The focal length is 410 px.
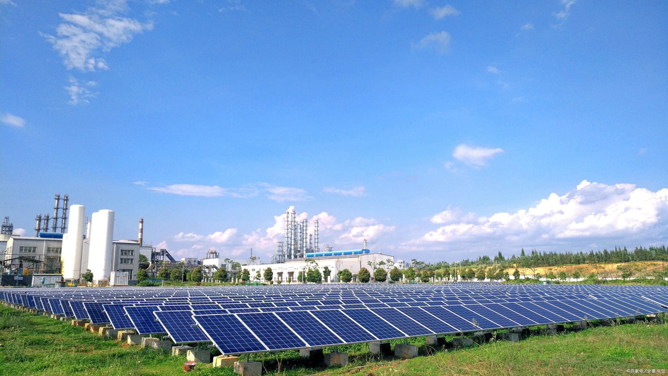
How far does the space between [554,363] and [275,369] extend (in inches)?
301

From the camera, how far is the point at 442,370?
1059cm

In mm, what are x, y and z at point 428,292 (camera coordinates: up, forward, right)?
(-8538, 33750, 7727)

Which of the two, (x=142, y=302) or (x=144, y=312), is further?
(x=142, y=302)

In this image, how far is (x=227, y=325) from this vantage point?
1198 cm

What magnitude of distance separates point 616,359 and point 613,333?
629cm

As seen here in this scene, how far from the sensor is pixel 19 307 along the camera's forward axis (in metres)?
32.4

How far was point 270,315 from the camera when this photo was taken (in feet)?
43.8

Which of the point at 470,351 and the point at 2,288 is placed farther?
the point at 2,288

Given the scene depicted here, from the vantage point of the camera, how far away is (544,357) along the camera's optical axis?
12.3 metres

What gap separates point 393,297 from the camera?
27625 mm

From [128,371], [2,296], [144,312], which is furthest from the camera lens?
[2,296]

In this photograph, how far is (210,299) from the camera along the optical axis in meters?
24.8

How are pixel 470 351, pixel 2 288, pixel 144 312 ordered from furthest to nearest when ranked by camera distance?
pixel 2 288 > pixel 144 312 > pixel 470 351

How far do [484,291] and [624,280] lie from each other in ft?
166

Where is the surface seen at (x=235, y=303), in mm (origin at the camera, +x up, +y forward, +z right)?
(-6085, 21812, -5206)

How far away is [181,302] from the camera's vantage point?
22.4 meters

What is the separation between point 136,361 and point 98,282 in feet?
259

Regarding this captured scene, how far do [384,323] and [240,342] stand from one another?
5.29 m

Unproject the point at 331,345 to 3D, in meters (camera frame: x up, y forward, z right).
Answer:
(-4.32, 11.33, -0.06)

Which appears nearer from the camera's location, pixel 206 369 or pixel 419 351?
pixel 206 369

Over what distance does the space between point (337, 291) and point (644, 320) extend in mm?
21545

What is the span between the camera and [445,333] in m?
13.9
